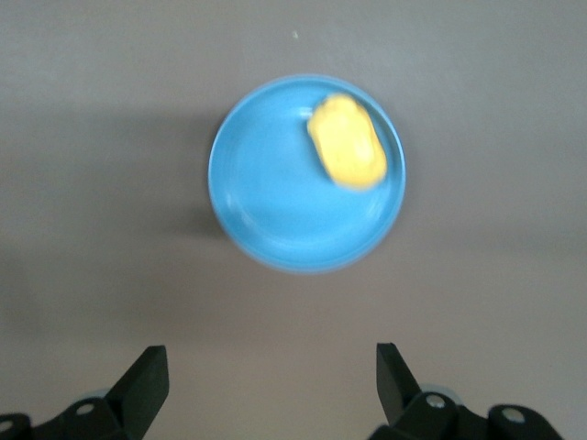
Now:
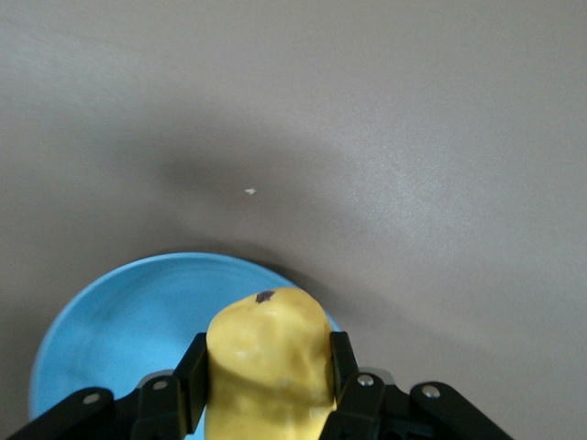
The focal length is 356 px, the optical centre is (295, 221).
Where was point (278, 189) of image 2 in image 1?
[316, 26]
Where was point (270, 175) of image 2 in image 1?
[308, 19]
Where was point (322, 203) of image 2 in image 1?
[345, 25]
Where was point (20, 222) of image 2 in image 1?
[171, 109]
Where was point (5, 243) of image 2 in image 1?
[167, 126]
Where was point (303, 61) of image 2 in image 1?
out of view
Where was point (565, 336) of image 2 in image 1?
[525, 53]
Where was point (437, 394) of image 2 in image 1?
on the gripper
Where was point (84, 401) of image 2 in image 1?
on the gripper
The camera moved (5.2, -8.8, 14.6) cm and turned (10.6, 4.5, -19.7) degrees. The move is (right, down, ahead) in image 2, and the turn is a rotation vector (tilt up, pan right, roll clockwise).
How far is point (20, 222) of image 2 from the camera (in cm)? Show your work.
In image 1: (171, 109)
Lens distortion: small
Without the rotation = (171, 109) rotated by (-10.6, -4.5, 19.7) degrees = (180, 137)
Disparity in x = 180 - 20 = 160 px
Pixels from centre = 180 - 295 = -115 px
Depth = (focal length * move right - pixels from centre * move ahead) / disparity = (356 * 5.2 - (-115) * 14.6) / 160 = (1851.2 - (-1679)) / 160 = 3530.2 / 160 = 22.1 cm
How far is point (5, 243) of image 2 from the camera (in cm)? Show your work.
In image 1: (167, 126)
Lens distortion: small
Without the rotation = (167, 126) rotated by (-10.6, -4.5, 19.7) degrees = (170, 150)
Disparity in x = 170 - 5 = 165 px
Pixels from centre = 170 - 295 = -125 px
Depth = (focal length * move right - pixels from centre * move ahead) / disparity = (356 * 5.2 - (-125) * 14.6) / 165 = (1851.2 - (-1825)) / 165 = 3676.2 / 165 = 22.3 cm
